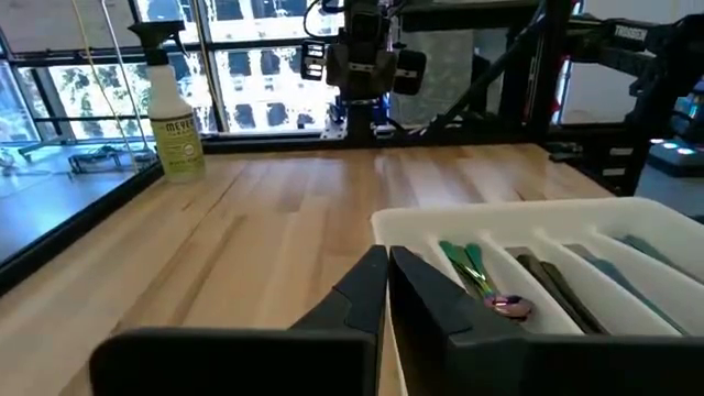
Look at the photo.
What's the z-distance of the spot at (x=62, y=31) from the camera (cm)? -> 308.7 cm
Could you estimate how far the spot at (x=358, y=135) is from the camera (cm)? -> 74.4 cm
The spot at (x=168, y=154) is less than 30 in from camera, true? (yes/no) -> yes
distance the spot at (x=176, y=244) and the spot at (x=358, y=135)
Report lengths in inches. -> 16.6 in
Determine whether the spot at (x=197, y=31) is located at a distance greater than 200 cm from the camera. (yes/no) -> yes
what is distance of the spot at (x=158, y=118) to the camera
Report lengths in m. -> 0.580 m
